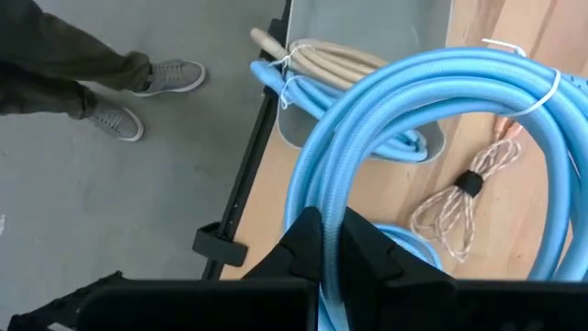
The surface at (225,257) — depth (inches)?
Maybe 13 inches.
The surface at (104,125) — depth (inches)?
Maybe 44 inches.
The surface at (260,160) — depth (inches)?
Maybe 13 inches.
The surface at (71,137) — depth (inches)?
Maybe 48 inches.
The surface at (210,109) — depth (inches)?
Maybe 46 inches.
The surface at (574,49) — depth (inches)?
Maybe 12 inches.
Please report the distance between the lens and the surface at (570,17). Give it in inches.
Estimated at 12 inches.
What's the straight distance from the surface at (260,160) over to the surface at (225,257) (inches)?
My estimate is 4 inches.
